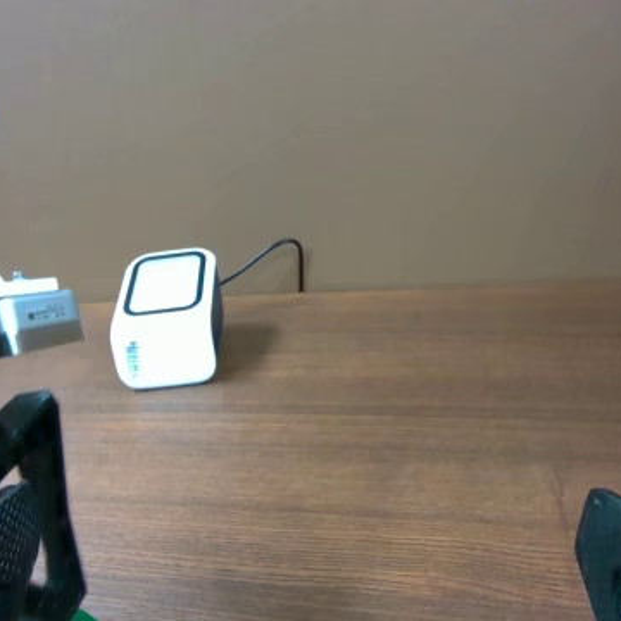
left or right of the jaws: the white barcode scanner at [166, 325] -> Left.
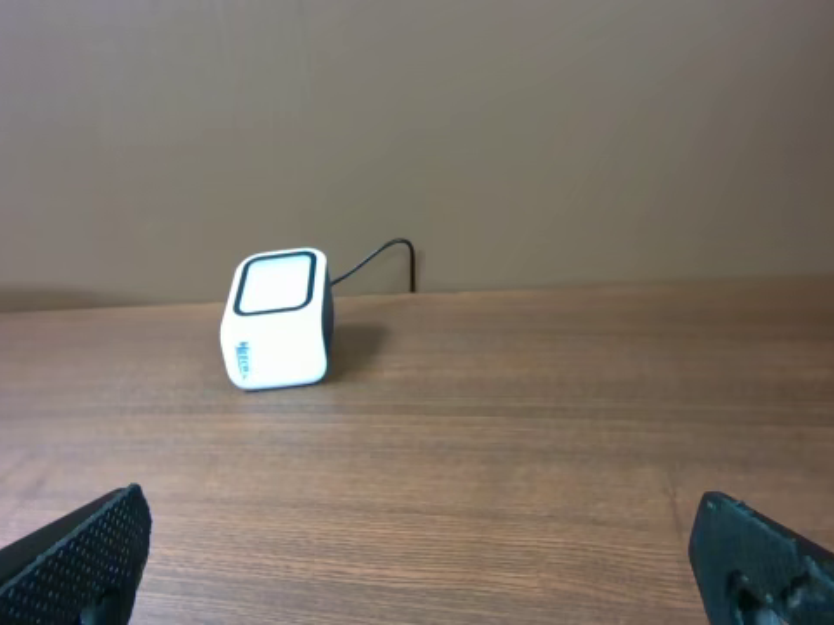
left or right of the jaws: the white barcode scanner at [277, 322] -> Left.
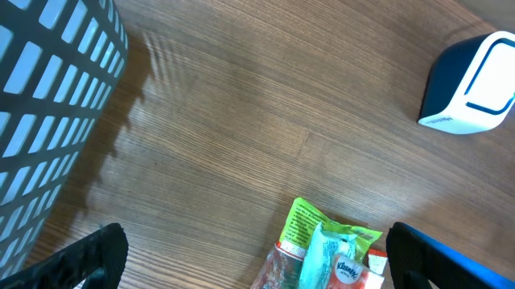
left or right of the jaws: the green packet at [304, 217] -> Right.
